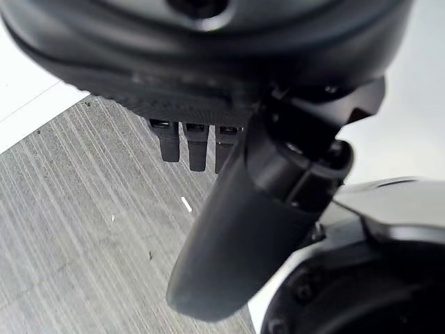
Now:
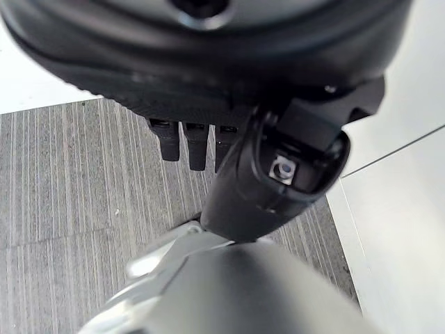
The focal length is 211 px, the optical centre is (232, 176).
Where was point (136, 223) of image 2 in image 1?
[135, 221]
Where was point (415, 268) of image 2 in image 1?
[399, 155]
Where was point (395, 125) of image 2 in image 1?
hidden
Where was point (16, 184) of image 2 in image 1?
[14, 229]
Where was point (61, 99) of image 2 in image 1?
[15, 136]
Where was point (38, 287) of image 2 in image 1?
[74, 307]
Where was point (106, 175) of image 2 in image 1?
[89, 189]
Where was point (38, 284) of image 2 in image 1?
[74, 305]
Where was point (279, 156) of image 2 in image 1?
moved
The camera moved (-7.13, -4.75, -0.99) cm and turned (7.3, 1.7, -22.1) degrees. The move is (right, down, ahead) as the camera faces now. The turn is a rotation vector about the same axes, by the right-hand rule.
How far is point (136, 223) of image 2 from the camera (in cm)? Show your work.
In image 1: (135, 221)
Lens distortion: small
Without the rotation = (135, 221) rotated by (-7.3, -1.7, 22.1) degrees = (109, 207)
Shift in x = 109 − 136 = -27 px
Pixels from centre = 109 − 232 = -123 px
Depth = (focal length × move right − pixels from centre × move ahead) ÷ shift = (211 × (-7.13) − (-123) × (-0.99)) ÷ (-27) = (-1504.43 − 121.77) ÷ (-27) = -1626.2 ÷ (-27) = 60.2 cm
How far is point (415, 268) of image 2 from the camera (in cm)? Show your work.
In image 1: (399, 155)
Lens distortion: small
Without the rotation = (399, 155) rotated by (-7.3, -1.7, 22.1) degrees = (382, 244)
Shift in x = 382 − 415 = -33 px
Pixels from centre = 382 − 232 = 150 px
Depth = (focal length × move right − pixels from centre × move ahead) ÷ shift = (211 × (-7.13) − 150 × (-0.99)) ÷ (-33) = (-1504.43 − (-148.5)) ÷ (-33) = -1355.93 ÷ (-33) = 41.1 cm
